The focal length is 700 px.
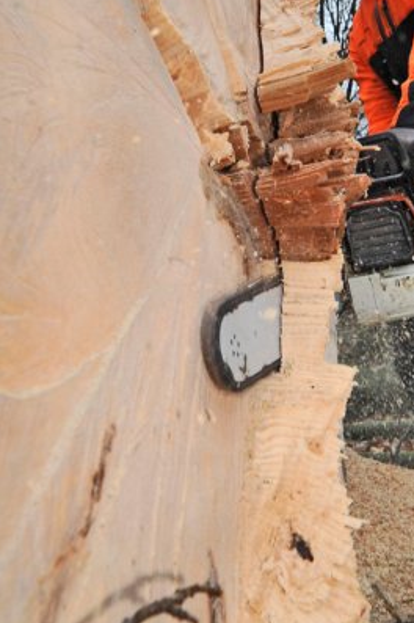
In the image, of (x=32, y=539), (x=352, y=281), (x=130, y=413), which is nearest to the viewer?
(x=32, y=539)

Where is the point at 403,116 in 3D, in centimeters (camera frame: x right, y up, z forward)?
(54, 53, 181)

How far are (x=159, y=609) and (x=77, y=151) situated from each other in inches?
18.8

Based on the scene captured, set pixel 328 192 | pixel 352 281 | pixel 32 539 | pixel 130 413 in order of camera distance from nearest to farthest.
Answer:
pixel 32 539, pixel 130 413, pixel 328 192, pixel 352 281

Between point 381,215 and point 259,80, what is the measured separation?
0.75 metres

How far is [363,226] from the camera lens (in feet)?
6.05

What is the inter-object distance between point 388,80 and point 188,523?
86.3 inches

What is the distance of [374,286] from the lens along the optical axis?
191cm

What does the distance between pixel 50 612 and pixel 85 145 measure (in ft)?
1.45

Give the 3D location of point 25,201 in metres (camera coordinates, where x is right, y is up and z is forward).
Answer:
(-0.17, 0.11, 0.66)

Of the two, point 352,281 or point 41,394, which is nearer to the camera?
point 41,394

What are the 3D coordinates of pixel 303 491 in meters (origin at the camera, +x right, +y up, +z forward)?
(0.15, -0.26, 1.08)

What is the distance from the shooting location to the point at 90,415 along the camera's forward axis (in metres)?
0.71

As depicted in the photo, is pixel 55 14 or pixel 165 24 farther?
pixel 165 24

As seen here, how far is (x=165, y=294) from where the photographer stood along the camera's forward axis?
83 cm

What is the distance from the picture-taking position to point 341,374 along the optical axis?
1.15 meters

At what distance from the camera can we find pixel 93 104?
2.43 ft

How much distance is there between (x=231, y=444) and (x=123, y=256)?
0.34 metres

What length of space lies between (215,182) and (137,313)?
310mm

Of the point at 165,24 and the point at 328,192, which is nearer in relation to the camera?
the point at 165,24

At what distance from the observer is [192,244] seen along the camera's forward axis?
890mm

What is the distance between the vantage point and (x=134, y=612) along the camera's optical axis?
728 millimetres

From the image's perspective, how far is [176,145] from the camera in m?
0.87
